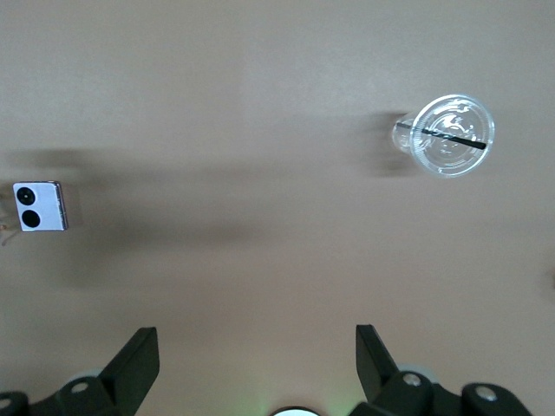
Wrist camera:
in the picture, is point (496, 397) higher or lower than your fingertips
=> lower
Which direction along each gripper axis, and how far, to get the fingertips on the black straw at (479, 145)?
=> right: 22.5 centimeters, up: 10.5 centimeters, forward: 20.2 centimeters
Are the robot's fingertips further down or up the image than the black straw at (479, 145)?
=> down
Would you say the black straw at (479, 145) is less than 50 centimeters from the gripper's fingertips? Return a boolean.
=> true
